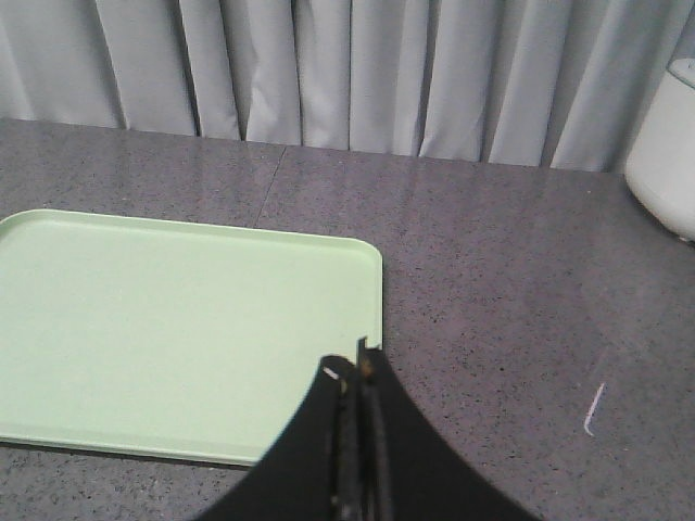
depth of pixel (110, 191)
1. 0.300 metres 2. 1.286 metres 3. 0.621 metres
3

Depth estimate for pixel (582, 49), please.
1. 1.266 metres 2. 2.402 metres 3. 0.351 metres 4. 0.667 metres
4

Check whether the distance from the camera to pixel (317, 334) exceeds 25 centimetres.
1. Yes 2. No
1

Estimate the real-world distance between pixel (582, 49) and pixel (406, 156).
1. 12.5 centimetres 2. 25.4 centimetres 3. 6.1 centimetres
2

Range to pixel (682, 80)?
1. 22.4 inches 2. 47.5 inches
1

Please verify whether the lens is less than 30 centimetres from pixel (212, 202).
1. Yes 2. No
2

